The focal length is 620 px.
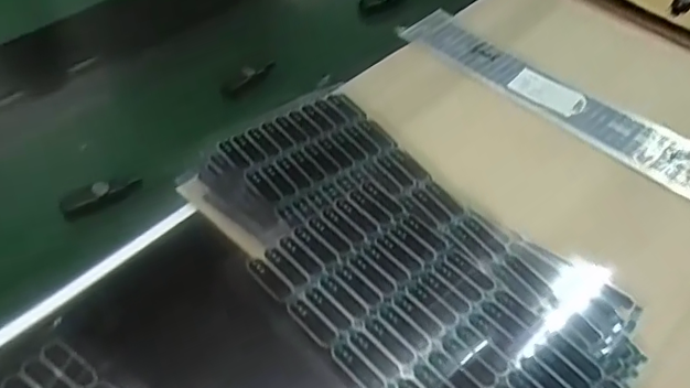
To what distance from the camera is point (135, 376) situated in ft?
1.20

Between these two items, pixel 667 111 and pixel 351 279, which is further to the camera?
pixel 667 111

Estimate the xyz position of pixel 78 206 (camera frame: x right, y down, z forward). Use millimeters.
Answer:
(-195, 9, 456)

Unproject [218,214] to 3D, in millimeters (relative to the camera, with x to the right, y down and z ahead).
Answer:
(-91, 15, 449)

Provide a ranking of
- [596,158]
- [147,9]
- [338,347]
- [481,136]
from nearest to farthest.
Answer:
[338,347] < [596,158] < [481,136] < [147,9]

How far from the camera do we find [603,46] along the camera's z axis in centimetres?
70.9

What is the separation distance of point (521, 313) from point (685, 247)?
0.19m

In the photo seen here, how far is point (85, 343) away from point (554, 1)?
625 mm

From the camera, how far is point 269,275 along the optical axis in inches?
16.08

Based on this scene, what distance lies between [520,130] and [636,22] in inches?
8.73

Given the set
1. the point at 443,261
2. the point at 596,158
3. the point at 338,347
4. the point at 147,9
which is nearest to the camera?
the point at 338,347

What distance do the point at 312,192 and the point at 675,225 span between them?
295 mm

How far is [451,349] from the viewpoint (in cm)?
38.2

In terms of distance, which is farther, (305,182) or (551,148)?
(551,148)

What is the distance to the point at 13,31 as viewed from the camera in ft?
2.12

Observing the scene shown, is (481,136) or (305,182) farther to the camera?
(481,136)

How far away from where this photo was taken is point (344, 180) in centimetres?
47.0

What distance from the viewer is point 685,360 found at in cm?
51.3

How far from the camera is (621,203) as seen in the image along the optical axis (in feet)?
1.74

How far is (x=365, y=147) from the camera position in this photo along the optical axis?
49.5 cm

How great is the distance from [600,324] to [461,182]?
0.836ft

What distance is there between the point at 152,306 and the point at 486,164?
356mm

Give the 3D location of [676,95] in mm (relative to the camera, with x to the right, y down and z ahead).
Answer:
(346, -103, 651)
